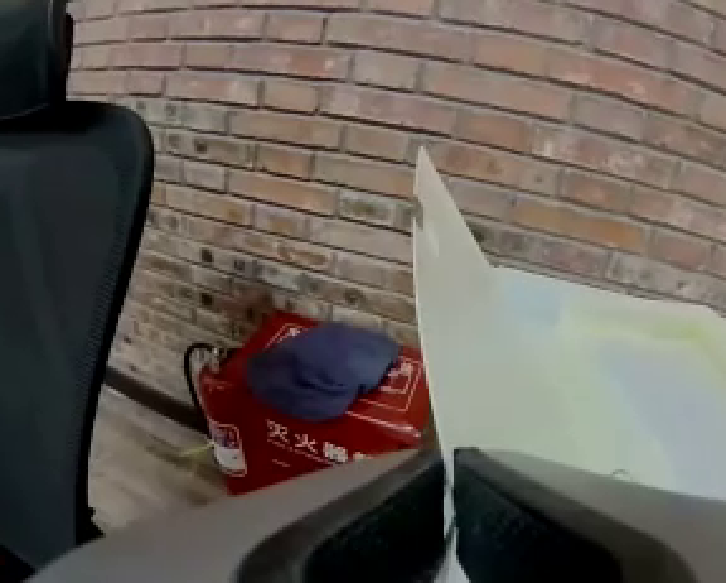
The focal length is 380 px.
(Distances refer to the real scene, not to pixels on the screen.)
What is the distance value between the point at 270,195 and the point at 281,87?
0.203m

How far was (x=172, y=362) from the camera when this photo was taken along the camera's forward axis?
1.063 meters

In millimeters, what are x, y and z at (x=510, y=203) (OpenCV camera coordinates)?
(238, -145, 576)

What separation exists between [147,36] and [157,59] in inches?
2.40

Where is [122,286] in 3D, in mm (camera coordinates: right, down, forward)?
(-178, -2, 267)

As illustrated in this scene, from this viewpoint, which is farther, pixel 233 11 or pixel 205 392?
pixel 205 392

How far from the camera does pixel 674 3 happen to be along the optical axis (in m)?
0.354

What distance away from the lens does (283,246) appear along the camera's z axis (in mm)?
764

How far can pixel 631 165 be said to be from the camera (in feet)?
1.577

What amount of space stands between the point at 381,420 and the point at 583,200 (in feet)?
1.586

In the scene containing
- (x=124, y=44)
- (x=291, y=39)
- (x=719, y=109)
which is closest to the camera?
(x=719, y=109)

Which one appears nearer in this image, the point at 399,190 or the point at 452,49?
the point at 452,49

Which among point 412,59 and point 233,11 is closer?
point 412,59

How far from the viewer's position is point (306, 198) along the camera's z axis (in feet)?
2.302

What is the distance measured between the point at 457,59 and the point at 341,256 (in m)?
0.404

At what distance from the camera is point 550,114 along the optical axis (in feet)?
1.630

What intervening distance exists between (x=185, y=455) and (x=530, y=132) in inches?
46.54

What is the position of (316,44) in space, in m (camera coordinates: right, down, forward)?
(-0.092, -0.415, 0.578)

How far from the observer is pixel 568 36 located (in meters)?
0.439

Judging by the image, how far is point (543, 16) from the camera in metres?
0.440

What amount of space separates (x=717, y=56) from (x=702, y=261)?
344 millimetres

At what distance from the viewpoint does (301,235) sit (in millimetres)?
740

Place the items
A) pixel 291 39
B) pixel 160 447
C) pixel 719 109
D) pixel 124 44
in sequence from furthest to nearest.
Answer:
pixel 160 447, pixel 124 44, pixel 291 39, pixel 719 109
